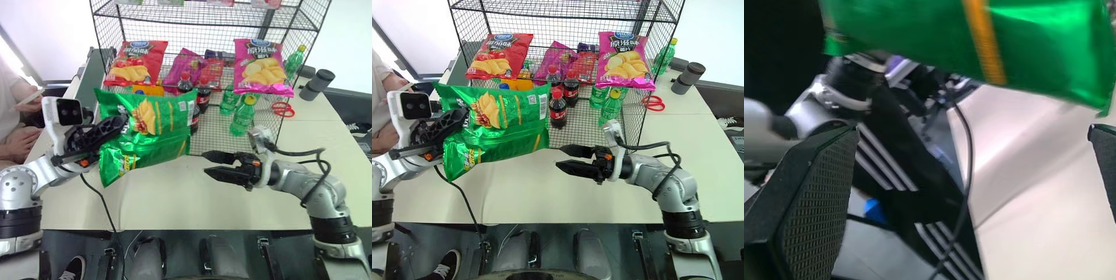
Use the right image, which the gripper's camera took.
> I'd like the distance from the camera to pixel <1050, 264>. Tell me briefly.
0.278 m.
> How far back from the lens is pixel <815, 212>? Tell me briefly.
Estimated at 0.072 m.
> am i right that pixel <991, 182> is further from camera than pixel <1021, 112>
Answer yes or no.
No.
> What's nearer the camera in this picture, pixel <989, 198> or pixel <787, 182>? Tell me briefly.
Closer: pixel <787, 182>
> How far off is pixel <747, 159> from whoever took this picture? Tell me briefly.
0.318 m from the camera.
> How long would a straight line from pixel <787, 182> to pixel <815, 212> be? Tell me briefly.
About 0.009 m, straight-line.
